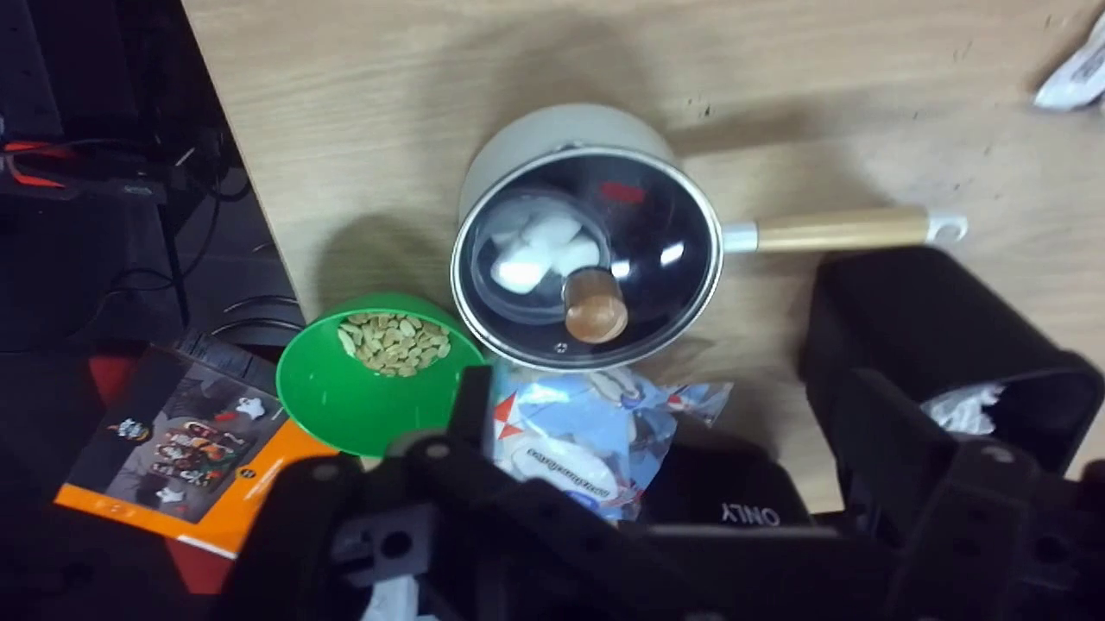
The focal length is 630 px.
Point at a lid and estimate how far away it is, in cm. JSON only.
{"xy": [589, 248], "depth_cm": 39.6}
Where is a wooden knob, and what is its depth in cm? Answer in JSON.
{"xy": [596, 317], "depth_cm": 34.5}
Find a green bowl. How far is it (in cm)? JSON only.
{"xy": [355, 406], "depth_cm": 49.5}
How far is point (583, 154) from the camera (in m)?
0.353
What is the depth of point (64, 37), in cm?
38.5
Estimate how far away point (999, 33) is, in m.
0.407
